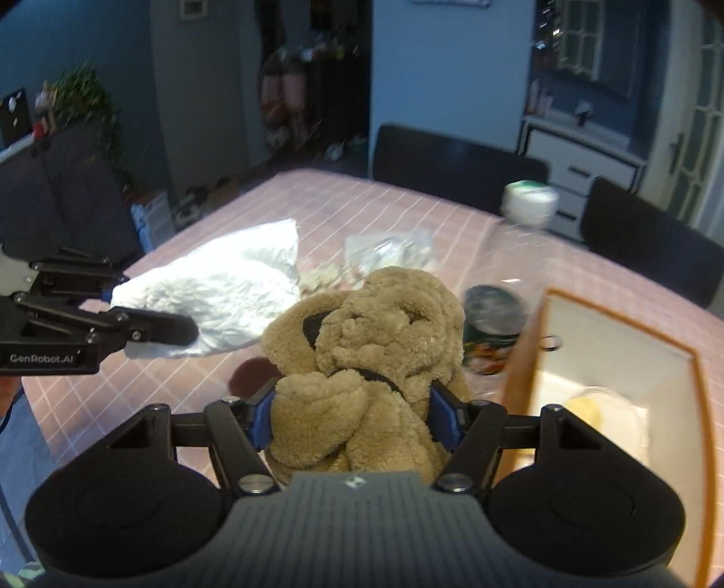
need distance the surface at (450,318) to the surface at (97,431)
(Unit: millimeters)
Around 395 mm, point to point.
need distance the surface at (440,222) to the surface at (567,276)
(Unit: millimeters)
Around 257 mm, point to point.
need distance the surface at (145,172) to the surface at (351,63)
(Unit: millimeters)
Around 2311 mm, point to point.
Tell which is farther away: the surface at (258,264) or the surface at (450,318).
That would be the surface at (258,264).
Give me the depth of the surface at (145,172). (Unit: millimeters)
I'd estimate 1923 mm.
